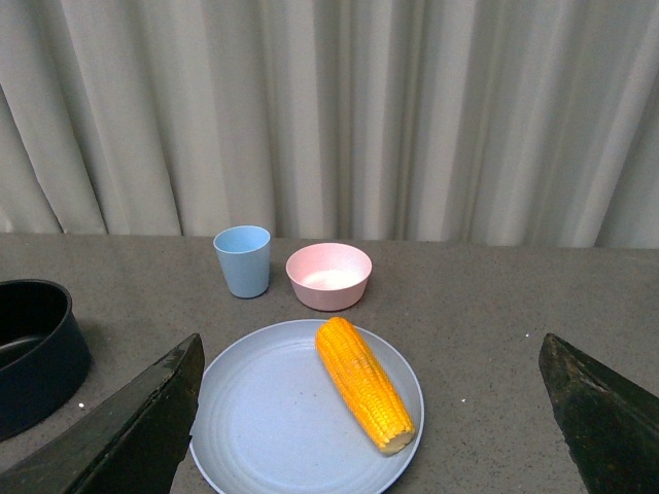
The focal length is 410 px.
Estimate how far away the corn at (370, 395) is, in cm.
41.6
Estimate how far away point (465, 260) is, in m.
0.670
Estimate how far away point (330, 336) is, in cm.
44.1
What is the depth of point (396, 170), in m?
0.694
